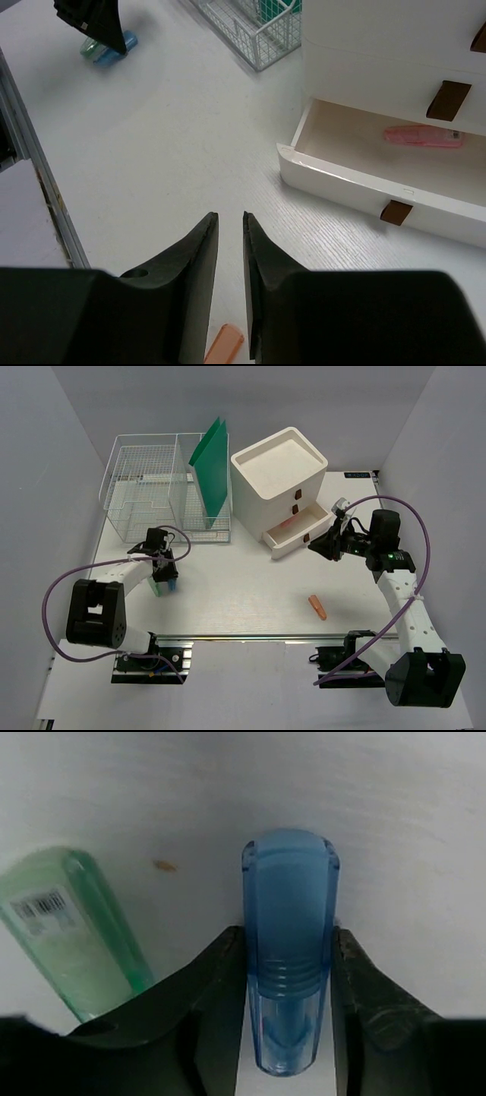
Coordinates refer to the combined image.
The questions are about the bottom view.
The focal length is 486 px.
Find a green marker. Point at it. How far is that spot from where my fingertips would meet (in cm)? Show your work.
Where the fingertips would meet: at (289, 939), depth ≈ 14.9 cm
Green marker: at (68, 930), depth ≈ 13.4 cm
Ahead = object depth − fingertip depth = 13.4 − 14.9 = -1.5 cm
Right of the fingertips ≈ -6.1 cm
Down from the fingertips ≈ -0.4 cm
Total distance = √(ahead² + right² + down²) = √((-1.5)² + (-6.1)² + (-0.4)²) = 6.3 cm
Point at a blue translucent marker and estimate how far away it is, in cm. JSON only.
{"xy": [287, 904], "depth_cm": 13.1}
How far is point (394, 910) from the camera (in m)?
0.152
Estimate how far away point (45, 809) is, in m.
0.130
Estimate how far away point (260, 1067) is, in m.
0.164
